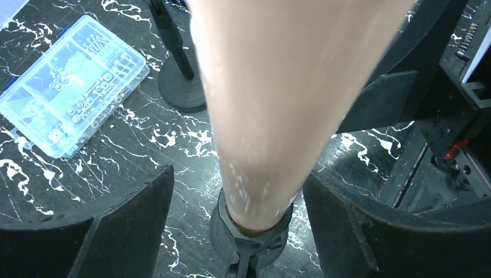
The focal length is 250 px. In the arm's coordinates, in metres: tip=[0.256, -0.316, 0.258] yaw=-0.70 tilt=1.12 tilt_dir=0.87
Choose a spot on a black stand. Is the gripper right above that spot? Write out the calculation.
Black stand: at (179, 80)
Going straight down, the gripper lands at: (240, 190)
Offset right in the image ≈ -0.097 m
Offset up in the image ≈ 0.172 m
Image right, in the arm's axes = (cos(yaw), sin(yaw)) = (cos(-0.70), sin(-0.70)) = (0.765, -0.644)
Image up, in the arm's axes = (-sin(yaw), cos(yaw)) = (0.644, 0.765)
Move = offset right × image right + offset up × image up = -0.097 × (0.765, -0.644) + 0.172 × (0.644, 0.765) = (0.037, 0.194) m
Target = tip + move = (0.256, -0.316) + (0.037, 0.194) = (0.293, -0.122) m
Distance to move = √(0.037² + 0.194²) = 0.197 m
Lined up (within 0.02 m)? 0.197 ≥ 0.02, so no
